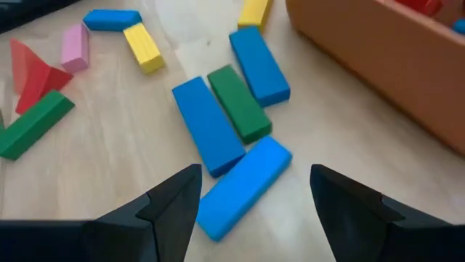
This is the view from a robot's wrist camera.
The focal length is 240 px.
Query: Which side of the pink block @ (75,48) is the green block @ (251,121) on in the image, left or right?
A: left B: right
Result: B
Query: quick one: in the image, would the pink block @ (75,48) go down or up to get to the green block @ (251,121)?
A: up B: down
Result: B
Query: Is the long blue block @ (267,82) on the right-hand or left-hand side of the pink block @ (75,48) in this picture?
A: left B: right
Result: B
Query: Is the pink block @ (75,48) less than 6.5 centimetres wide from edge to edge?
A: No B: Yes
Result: B
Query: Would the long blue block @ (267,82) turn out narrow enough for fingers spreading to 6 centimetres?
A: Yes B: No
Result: A
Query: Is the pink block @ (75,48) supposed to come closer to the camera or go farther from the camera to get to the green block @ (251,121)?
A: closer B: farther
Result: A
